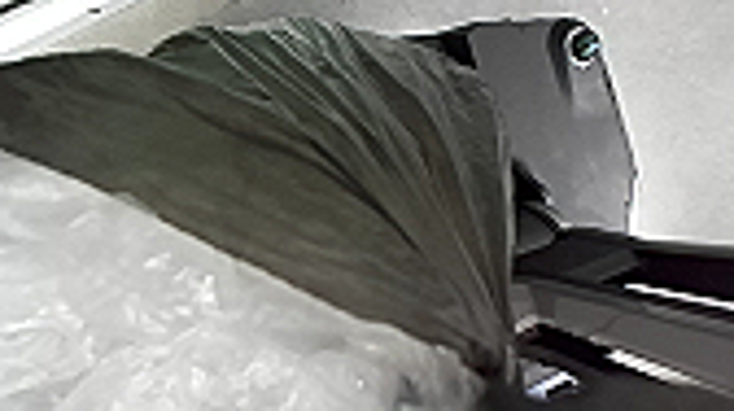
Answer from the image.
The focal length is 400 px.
Give me the depth of the spot at pixel [644, 308]. Tell me briefly.
Answer: 21.5 cm from the camera.
For this image, determine the depth of the spot at pixel [583, 124]. Answer in a sentence.
Answer: It's about 54.6 cm away.
Please compare the spot at pixel [618, 225] and the spot at pixel [723, 312] and say which is nearer to the camera. Answer in a sentence.
Answer: The spot at pixel [723, 312] is closer to the camera.
